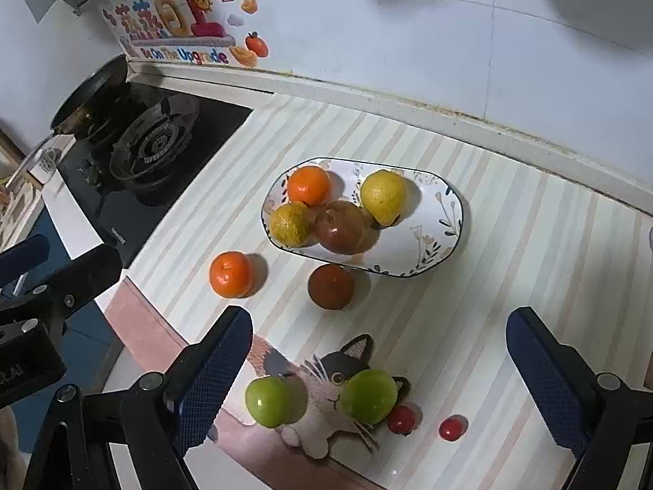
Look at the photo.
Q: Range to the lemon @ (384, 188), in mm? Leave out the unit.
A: 409
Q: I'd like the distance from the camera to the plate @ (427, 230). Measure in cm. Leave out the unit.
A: 43.3
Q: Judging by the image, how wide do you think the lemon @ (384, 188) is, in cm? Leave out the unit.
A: 5.8
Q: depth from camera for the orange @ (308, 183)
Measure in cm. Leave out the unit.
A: 44.3
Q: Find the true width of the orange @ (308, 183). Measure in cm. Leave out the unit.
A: 5.8
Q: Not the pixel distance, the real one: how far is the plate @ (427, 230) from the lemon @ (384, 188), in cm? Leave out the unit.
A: 8.0
